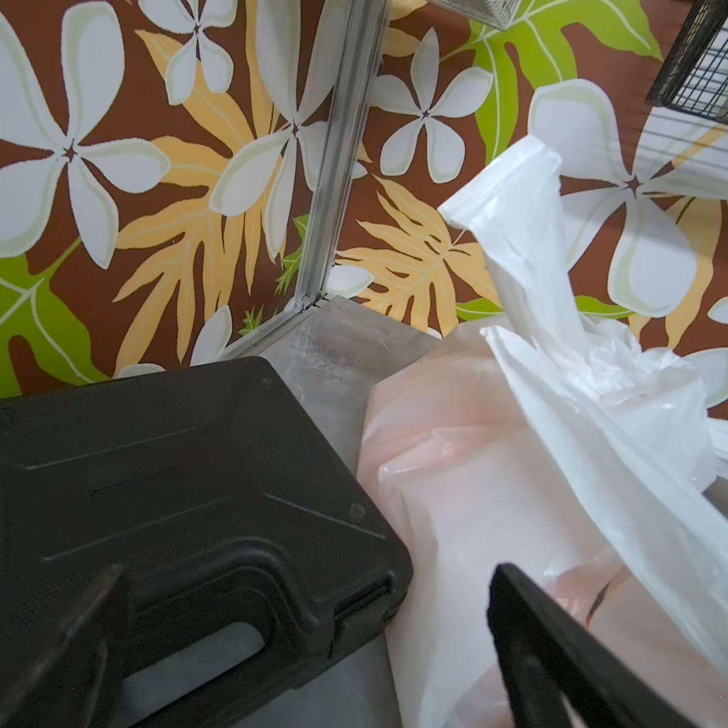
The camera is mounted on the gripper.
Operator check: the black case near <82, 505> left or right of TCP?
Confirmed: left.
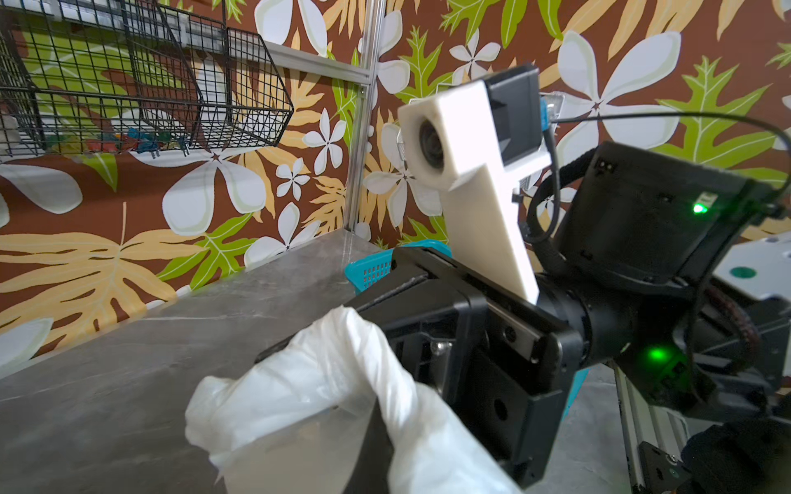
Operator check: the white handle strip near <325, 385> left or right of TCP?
Confirmed: left.
